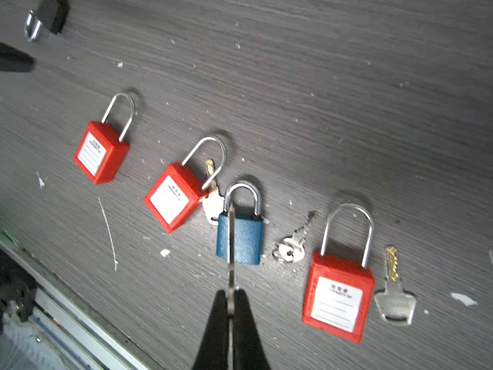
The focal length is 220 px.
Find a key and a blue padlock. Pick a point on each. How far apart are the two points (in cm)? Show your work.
Key: at (396, 302), depth ≈ 15.4 cm
Blue padlock: at (247, 225), depth ≈ 17.3 cm
Offset in the image plane ≈ 11.3 cm
Depth offset = 17.3 − 15.4 = 1.9 cm
Total distance = √(offset in the image plane² + depth offset²) = √(11.3² + 1.9²) = 11.5 cm
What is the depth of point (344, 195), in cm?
16.0
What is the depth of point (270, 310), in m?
0.189
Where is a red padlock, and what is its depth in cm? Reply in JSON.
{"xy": [337, 299], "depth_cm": 14.9}
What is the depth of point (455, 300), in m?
0.144
